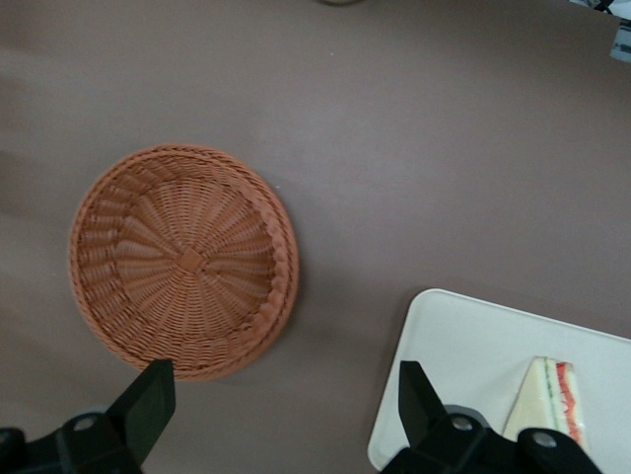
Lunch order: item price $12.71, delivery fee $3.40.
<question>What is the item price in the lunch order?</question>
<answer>$12.71</answer>
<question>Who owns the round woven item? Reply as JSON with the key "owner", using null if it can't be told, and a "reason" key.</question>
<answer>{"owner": null, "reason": "The photo does not show who owns it."}</answer>
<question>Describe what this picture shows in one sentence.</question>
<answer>A dark two-fingered gripper is above a grey surface with a round reddish-brown woven basket on the left and a white tray holding what looks like a sandwich wedge at the lower right.</answer>
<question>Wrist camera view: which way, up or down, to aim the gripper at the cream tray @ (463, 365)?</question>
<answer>Down.</answer>
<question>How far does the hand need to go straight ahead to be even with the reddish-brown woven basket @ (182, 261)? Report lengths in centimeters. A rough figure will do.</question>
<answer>35 centimeters.</answer>
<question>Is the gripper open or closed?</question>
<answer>It is open.</answer>
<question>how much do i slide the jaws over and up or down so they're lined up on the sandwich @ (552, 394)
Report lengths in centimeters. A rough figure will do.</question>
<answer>30 centimeters to the right and 18 centimeters down.</answer>
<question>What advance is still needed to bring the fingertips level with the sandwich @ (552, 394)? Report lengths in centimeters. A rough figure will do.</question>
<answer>28 centimeters.</answer>
